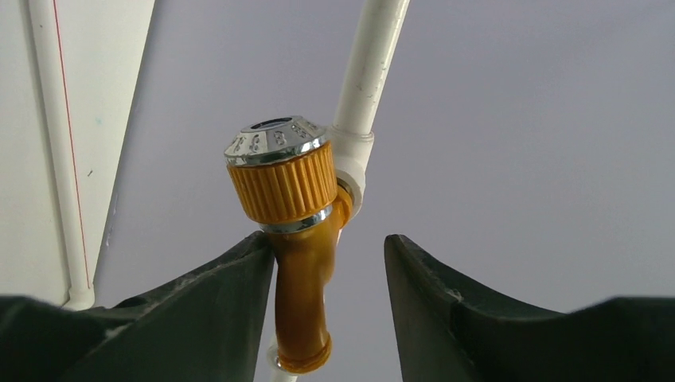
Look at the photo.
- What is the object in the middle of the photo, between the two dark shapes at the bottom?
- It looks like a yellow-orange faucet or valve with a ridged knob and a downward spout.
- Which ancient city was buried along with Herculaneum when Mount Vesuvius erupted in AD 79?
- Pompeii was buried by the eruption of Mount Vesuvius.
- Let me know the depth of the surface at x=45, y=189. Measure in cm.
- 45.9 cm
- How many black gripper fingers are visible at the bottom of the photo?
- Two.
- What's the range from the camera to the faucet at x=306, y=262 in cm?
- 12.8 cm
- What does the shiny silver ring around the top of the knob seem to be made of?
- It seems to be made of metal or chrome-plated plastic.
